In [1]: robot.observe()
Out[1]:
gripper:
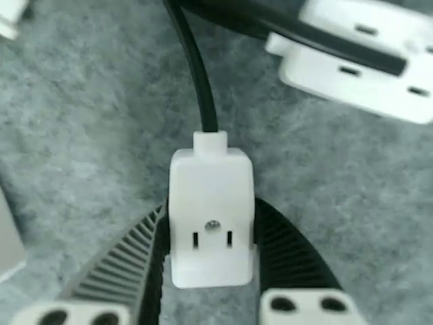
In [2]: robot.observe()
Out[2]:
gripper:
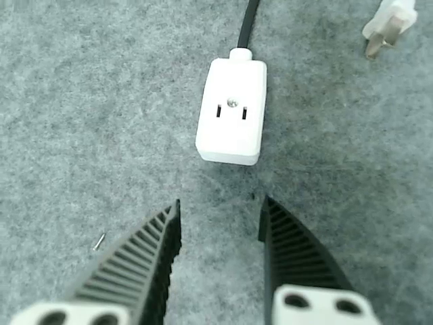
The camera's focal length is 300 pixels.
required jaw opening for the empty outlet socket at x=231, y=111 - 1.1 inches
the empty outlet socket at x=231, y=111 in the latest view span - 2.3 inches
